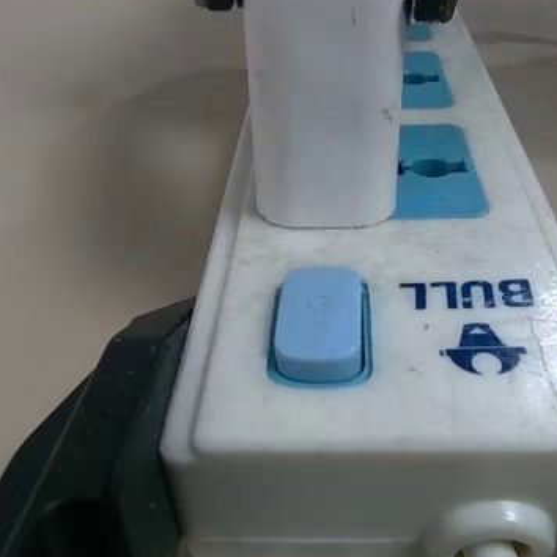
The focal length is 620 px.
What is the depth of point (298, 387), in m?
0.075
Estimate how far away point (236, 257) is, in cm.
9.3
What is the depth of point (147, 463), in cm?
6.7
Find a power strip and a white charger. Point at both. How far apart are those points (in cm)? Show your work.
Power strip: at (408, 365), depth ≈ 7.7 cm
White charger: at (323, 66), depth ≈ 8.1 cm
Difference across the image ≈ 4.0 cm
Depth difference = 8.1 - 7.7 = 0.4 cm
Straight-line distance = sqrt(difference across the image^2 + depth difference^2) = sqrt(4.0^2 + 0.4^2) = 4.0 cm
